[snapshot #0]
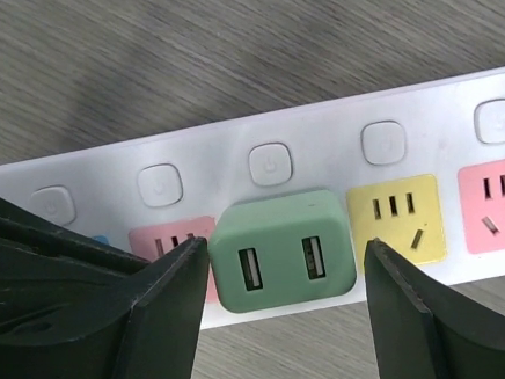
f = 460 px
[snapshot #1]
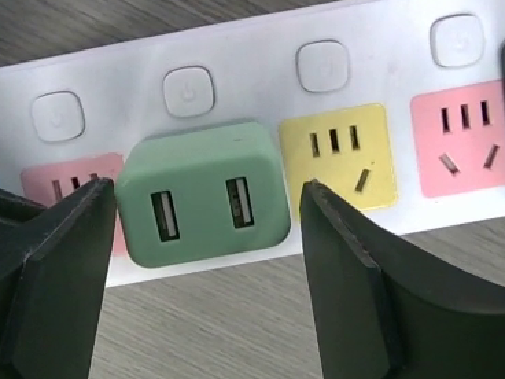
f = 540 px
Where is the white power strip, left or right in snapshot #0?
Right.

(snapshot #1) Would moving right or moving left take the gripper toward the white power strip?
Right.

